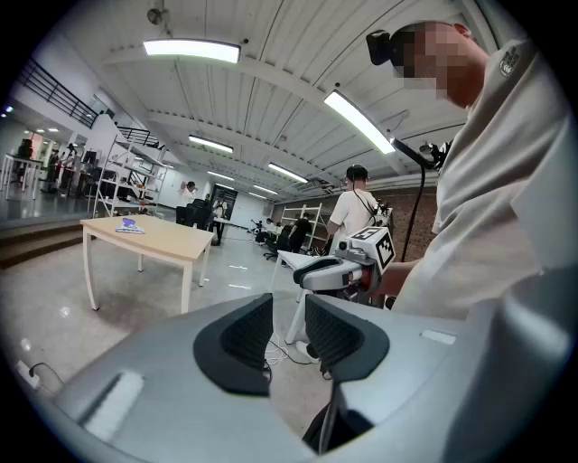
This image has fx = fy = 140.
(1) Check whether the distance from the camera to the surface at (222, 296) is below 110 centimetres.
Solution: no
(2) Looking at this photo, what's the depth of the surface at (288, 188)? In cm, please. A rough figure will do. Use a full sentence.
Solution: Seen from the camera, the surface at (288, 188) lies at a depth of 561 centimetres.
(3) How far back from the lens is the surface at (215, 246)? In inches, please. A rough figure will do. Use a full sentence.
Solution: In this image, the depth of the surface at (215, 246) is roughly 148 inches.
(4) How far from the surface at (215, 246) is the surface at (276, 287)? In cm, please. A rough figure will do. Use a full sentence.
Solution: From the surface at (276, 287) to the surface at (215, 246) it is 241 centimetres.
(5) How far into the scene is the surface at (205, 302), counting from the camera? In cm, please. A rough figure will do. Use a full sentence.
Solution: Looking through the camera, the surface at (205, 302) is about 141 centimetres away.
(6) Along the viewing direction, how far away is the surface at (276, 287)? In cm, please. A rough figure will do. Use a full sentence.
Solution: In this image, the depth of the surface at (276, 287) is roughly 246 centimetres.
